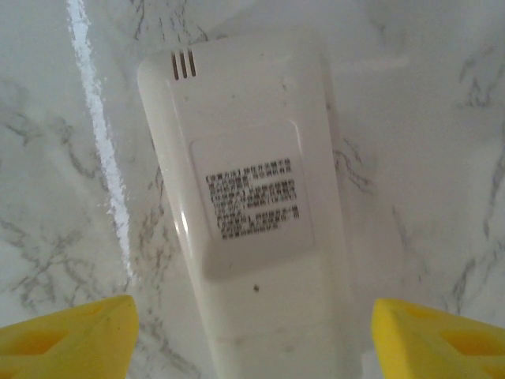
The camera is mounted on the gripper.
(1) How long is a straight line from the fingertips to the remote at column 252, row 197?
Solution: 3.4 cm
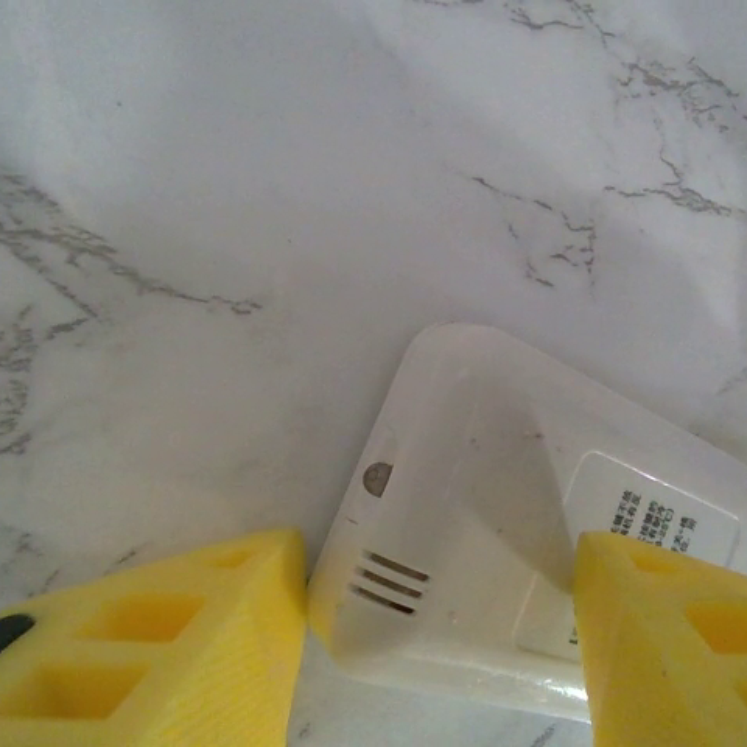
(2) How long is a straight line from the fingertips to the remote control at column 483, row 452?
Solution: 2.0 cm
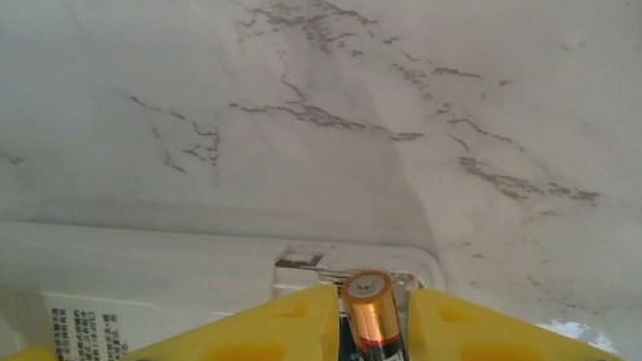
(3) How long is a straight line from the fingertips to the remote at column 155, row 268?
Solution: 5.5 cm
